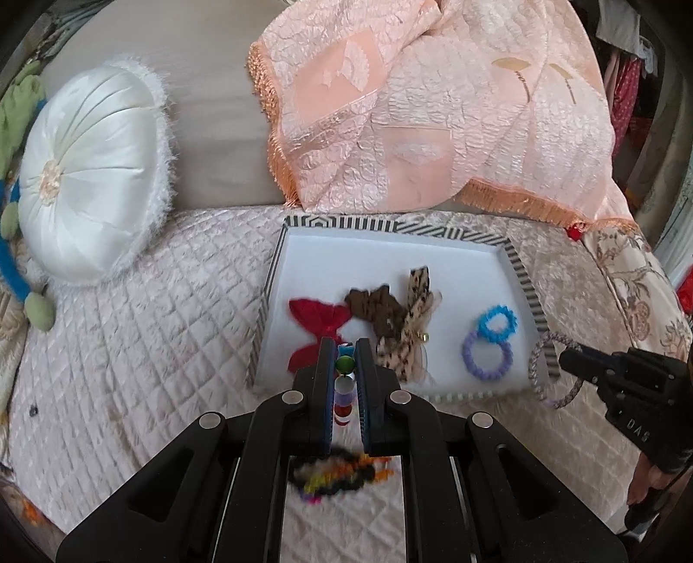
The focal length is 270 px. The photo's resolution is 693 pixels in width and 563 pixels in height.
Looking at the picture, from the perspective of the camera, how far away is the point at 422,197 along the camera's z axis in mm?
391

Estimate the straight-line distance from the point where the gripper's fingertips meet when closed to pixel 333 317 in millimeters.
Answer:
141

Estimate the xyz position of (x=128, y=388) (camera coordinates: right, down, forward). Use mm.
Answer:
(-247, 120, 215)

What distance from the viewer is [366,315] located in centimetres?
27.6

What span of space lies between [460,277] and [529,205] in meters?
0.261

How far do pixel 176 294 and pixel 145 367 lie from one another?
0.346 feet

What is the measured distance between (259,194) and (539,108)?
523 mm

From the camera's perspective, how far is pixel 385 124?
33.4cm

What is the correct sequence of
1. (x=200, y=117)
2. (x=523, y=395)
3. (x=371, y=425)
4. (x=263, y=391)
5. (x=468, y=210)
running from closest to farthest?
(x=371, y=425) → (x=263, y=391) → (x=523, y=395) → (x=200, y=117) → (x=468, y=210)

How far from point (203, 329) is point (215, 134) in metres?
0.306

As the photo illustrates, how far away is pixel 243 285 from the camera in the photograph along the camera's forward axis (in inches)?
12.51

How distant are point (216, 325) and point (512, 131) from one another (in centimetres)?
50.7

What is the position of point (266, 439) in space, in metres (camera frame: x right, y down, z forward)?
(-0.019, 0.038, 0.056)

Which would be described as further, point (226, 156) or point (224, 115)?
point (226, 156)

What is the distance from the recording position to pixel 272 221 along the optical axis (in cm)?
40.0

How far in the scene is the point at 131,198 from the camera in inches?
10.19

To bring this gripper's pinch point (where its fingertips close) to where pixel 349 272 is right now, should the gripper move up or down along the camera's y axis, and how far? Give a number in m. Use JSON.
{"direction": "up", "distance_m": 0.049}

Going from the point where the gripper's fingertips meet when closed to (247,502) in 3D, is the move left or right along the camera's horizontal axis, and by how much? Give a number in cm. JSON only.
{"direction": "left", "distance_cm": 1.9}

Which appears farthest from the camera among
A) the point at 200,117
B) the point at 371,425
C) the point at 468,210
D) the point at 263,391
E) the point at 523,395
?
the point at 468,210

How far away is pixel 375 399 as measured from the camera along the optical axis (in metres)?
0.077

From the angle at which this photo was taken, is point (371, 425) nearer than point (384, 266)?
Yes

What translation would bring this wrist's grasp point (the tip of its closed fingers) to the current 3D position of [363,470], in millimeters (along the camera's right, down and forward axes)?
(17, 121, 52)

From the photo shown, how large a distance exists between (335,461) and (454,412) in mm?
126

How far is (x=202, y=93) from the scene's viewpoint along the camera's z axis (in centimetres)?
29.2

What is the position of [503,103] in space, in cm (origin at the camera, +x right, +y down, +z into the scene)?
(24.4, -27.5, 28.2)

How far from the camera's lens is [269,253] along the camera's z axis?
35.1 centimetres

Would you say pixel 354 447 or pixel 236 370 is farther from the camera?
pixel 236 370
